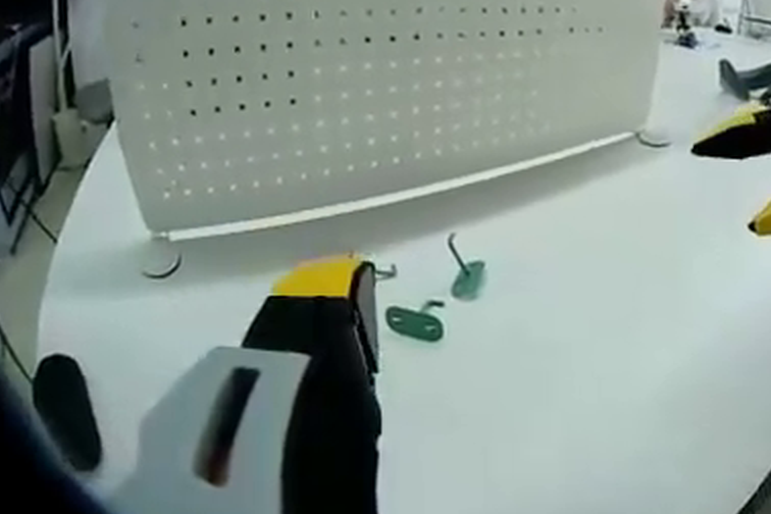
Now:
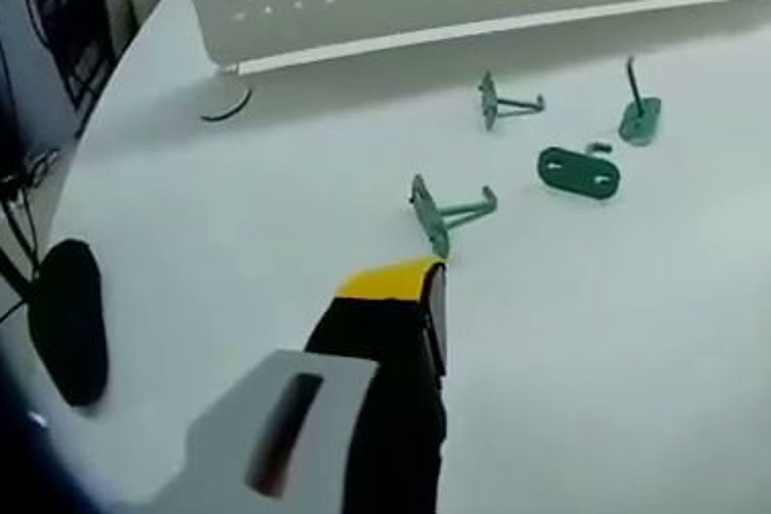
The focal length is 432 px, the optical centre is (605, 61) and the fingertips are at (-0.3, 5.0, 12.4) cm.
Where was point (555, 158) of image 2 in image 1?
[396, 314]
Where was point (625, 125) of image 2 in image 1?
[456, 285]
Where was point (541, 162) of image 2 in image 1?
[388, 316]
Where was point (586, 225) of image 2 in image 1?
[423, 369]
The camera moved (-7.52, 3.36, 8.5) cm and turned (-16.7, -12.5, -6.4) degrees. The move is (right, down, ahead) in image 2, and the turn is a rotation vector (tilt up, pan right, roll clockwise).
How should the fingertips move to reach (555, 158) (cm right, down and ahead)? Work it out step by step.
Same point in image 1: (396, 314)
Lens distortion: too large to triangulate
Depth ≈ 22.5 cm
Right of the camera = (x − centre x) × depth ÷ focal length = (555 − 605) × 22.5 ÷ 432 = -2.6 cm
Down from the camera = (y − centre y) × depth ÷ focal length = (158 − 61) × 22.5 ÷ 432 = 5.1 cm
Offset = (right, down, depth) − fingertips = (-2.6, 5.1, 22.5) − (-0.3, 5.0, 12.4) = (-2.3, 0.1, 10.1) cm
Between the fingers? no
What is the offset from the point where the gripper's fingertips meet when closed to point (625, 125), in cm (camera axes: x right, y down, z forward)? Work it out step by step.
Same point in image 1: (456, 285)
Lens distortion: too large to triangulate
Depth ≈ 28.2 cm
Right of the camera = (x − centre x) × depth ÷ focal length = (625 − 605) × 28.2 ÷ 432 = 1.3 cm
Down from the camera = (y − centre y) × depth ÷ focal length = (125 − 61) × 28.2 ÷ 432 = 4.2 cm
Offset = (right, down, depth) − fingertips = (1.3, 4.2, 28.2) − (-0.3, 5.0, 12.4) = (1.6, -0.8, 15.8) cm
Between the fingers? no
